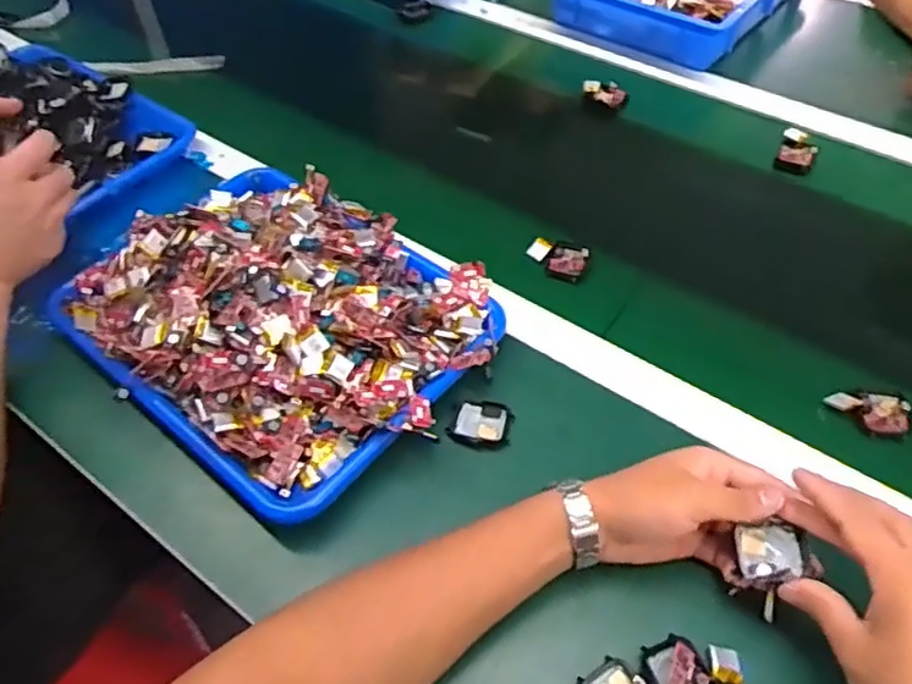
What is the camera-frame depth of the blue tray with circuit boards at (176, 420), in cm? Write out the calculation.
Edge pixels: (180, 162), (439, 395)
True size parallel to the image plane ≈ 28.5 cm
Size in pixels = √((439 - 180)² + (395 - 162)²) = 348 px
Focal length ≈ 720 px
Distance = focal length · true size / size in pixels = 720 · 28.5 / 348 = 59.0 cm
